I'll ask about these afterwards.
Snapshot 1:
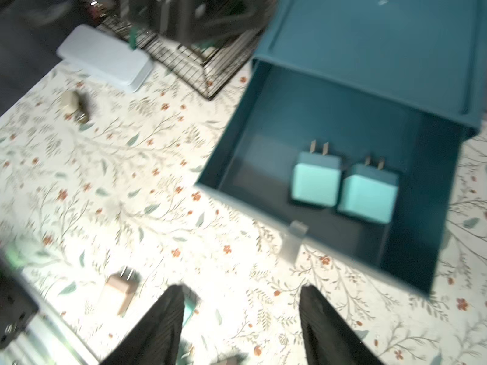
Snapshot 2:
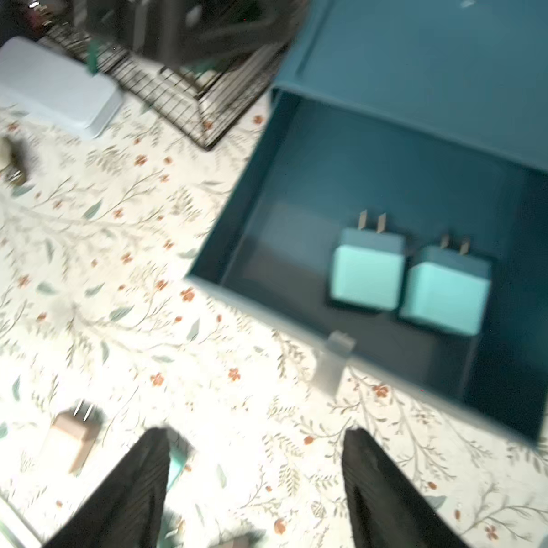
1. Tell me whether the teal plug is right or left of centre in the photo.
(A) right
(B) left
(A)
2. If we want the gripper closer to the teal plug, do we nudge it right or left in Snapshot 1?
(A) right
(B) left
(A)
